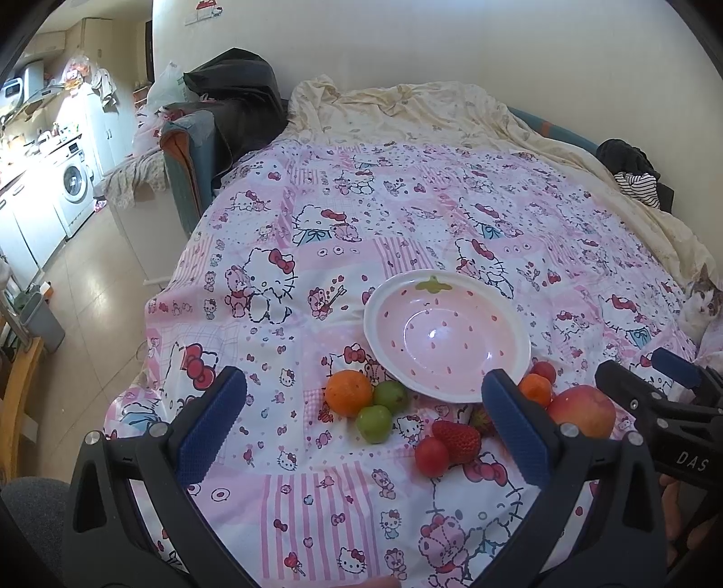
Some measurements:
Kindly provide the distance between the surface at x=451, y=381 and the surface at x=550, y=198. 68.3 cm
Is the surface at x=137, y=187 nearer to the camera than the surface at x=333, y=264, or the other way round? The surface at x=333, y=264
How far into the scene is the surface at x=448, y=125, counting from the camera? 117.8 cm
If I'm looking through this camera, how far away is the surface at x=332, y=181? 57.6 cm
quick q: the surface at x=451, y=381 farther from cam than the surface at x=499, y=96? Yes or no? No
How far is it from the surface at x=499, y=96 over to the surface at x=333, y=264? 170.2 cm
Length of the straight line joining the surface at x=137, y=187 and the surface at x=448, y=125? 135.1 cm
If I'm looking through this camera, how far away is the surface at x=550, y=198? 63.8 cm
